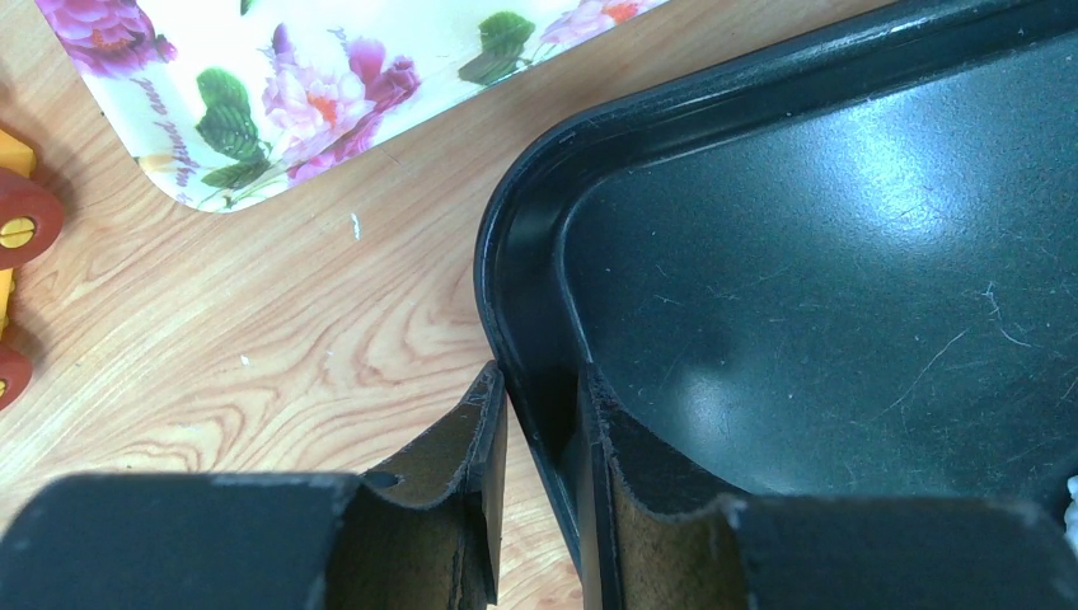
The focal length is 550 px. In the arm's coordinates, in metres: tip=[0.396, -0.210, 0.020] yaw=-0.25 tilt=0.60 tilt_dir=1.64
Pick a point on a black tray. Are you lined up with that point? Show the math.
Black tray: at (779, 238)
Spot straight below the gripper: (543, 374)
Offset right in the picture ~ 0.057 m
Offset up in the picture ~ 0.039 m
Picture right, in the arm's axes = (cos(yaw), sin(yaw)) = (cos(-0.25), sin(-0.25)) = (0.969, -0.247)
Picture up, in the arm's axes = (-sin(yaw), cos(yaw)) = (0.247, 0.969)
Move = offset right * picture right + offset up * picture up = 0.057 * (0.969, -0.247) + 0.039 * (0.247, 0.969) = (0.065, 0.024) m
Target = tip + move = (0.396, -0.210) + (0.065, 0.024) = (0.461, -0.186) m
Length of the move = sqrt(0.065**2 + 0.024**2) = 0.069 m
Lined up (within 0.02 m)? 0.069 >= 0.02, so no
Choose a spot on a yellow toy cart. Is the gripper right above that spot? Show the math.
Yellow toy cart: at (32, 212)
Spot straight below the gripper: (543, 374)
Offset right in the picture ~ -0.145 m
Offset up in the picture ~ 0.041 m
Picture right, in the arm's axes = (cos(yaw), sin(yaw)) = (cos(-0.25), sin(-0.25)) = (0.969, -0.247)
Picture up, in the arm's axes = (-sin(yaw), cos(yaw)) = (0.247, 0.969)
Move = offset right * picture right + offset up * picture up = -0.145 * (0.969, -0.247) + 0.041 * (0.247, 0.969) = (-0.130, 0.076) m
Target = tip + move = (0.396, -0.210) + (-0.130, 0.076) = (0.266, -0.134) m
Length of the move = sqrt((-0.130)**2 + 0.076**2) = 0.151 m
Lined up (within 0.02 m)? 0.151 >= 0.02, so no
